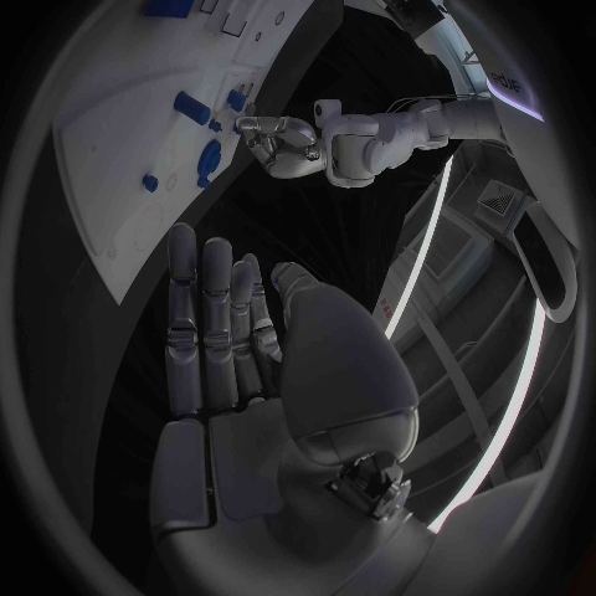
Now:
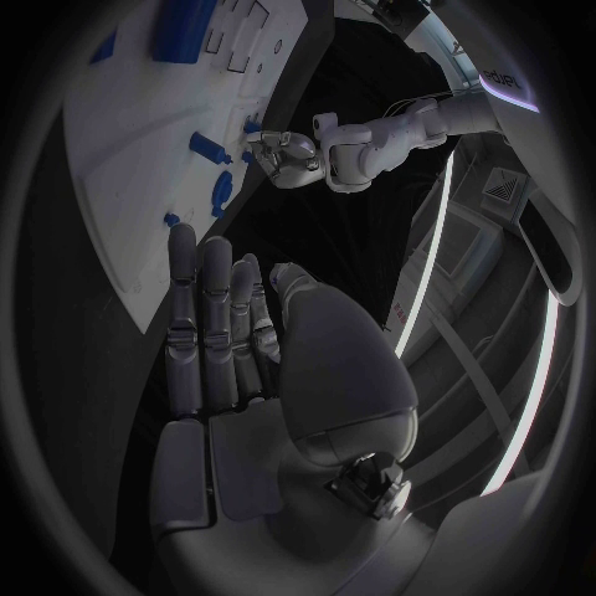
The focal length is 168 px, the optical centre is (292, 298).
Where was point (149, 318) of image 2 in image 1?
[125, 288]
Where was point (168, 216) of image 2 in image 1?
[146, 178]
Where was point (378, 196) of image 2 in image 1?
[372, 190]
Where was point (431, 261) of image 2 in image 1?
[420, 261]
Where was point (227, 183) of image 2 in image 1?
[215, 152]
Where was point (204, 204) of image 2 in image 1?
[189, 172]
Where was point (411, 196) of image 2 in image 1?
[406, 194]
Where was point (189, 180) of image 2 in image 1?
[172, 143]
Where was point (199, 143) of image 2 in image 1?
[185, 103]
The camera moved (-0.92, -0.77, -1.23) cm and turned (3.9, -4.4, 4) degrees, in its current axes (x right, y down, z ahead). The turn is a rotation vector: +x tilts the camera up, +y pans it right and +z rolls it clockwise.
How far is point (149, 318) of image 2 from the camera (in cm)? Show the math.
In image 1: (125, 288)
Lens distortion: too large to triangulate
Depth ≈ 20.4 cm
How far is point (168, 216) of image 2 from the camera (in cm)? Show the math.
In image 1: (146, 178)
Lens distortion: too large to triangulate
Depth ≈ 14.3 cm
